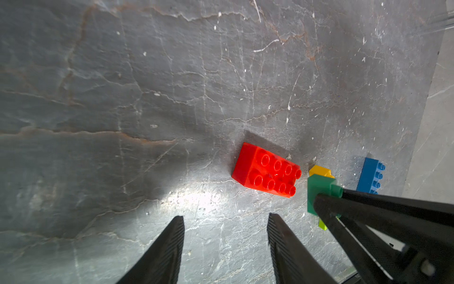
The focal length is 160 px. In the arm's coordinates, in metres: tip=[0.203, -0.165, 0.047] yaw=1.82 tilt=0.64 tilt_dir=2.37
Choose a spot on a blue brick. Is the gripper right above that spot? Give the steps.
Blue brick: at (369, 175)
Where the gripper would land: (200, 198)
Offset right in the picture ≈ 0.321 m
Offset up in the picture ≈ -0.047 m, after correcting for the viewing angle (in raw pixels, the point is above the landing spot)
Picture right, in the arm's axes = (cos(yaw), sin(yaw)) = (cos(1.82), sin(1.82)) = (-0.247, 0.969)
Picture up, in the arm's axes = (-sin(yaw), cos(yaw)) = (-0.969, -0.247)
Move = offset right * picture right + offset up * picture up = 0.321 * (-0.247, 0.969) + (-0.047) * (-0.969, -0.247) = (-0.034, 0.323) m
Goal = tip + move = (0.203, -0.165) + (-0.034, 0.323) = (0.169, 0.158) m
Distance to move = sqrt((-0.034)^2 + 0.323^2) = 0.325 m
Lined up (within 0.02 m)? 0.325 >= 0.02, so no
